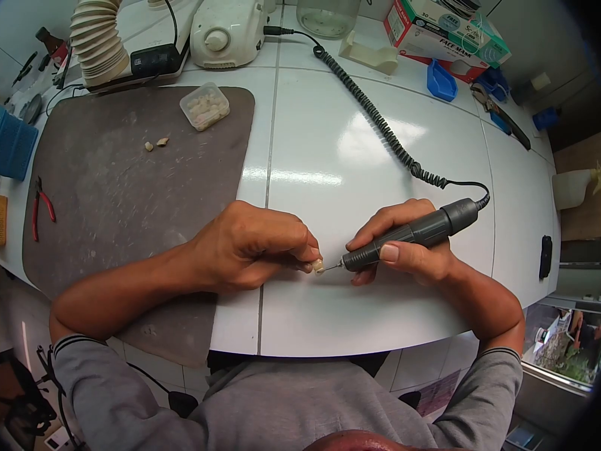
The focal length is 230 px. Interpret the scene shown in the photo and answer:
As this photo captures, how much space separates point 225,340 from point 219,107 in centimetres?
29.8

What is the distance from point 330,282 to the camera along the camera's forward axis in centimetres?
26.7

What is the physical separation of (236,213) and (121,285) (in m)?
0.160

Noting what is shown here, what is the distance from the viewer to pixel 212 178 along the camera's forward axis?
0.849 ft

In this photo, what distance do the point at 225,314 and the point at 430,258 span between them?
234mm

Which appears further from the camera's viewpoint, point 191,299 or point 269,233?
point 191,299

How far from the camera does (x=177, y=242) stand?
0.253m

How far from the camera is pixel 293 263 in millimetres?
223

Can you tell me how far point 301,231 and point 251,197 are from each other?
0.358 feet

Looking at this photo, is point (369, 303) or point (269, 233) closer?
point (269, 233)

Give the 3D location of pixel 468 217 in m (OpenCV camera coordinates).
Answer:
(0.158, -0.006, 0.174)

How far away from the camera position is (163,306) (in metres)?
0.246

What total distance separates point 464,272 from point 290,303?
8.61 inches

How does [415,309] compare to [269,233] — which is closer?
[269,233]

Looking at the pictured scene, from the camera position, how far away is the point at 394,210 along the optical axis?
0.205 metres

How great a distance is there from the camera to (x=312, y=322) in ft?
0.866

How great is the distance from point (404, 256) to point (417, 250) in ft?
0.043

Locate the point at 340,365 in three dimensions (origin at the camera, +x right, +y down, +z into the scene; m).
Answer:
(0.079, 0.261, 0.371)

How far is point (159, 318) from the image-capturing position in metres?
0.244

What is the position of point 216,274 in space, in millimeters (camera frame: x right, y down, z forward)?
(-71, 42, 185)

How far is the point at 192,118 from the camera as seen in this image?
9.87 inches
